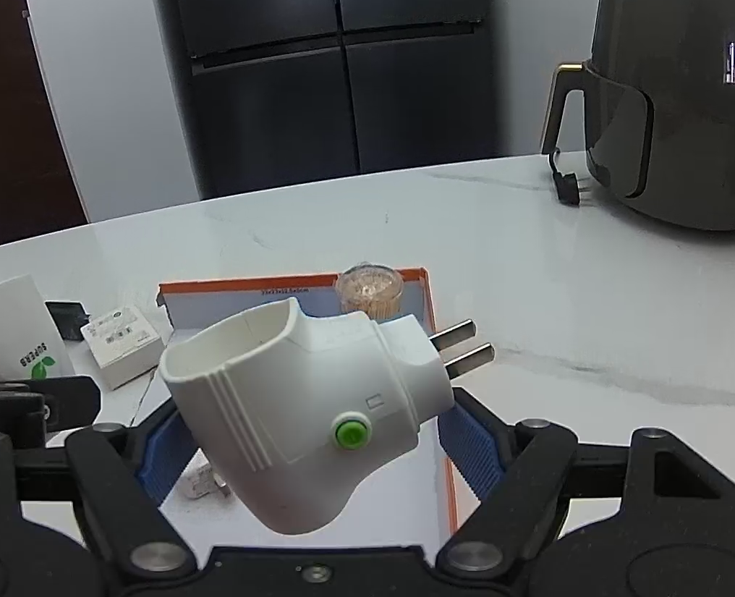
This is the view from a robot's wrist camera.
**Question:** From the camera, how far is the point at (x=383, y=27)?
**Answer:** Approximately 1.25 meters.

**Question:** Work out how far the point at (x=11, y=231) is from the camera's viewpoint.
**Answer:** It's 2.17 meters away.

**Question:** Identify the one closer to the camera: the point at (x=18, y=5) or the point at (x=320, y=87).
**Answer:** The point at (x=320, y=87).

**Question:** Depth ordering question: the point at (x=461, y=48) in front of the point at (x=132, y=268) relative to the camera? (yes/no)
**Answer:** No.

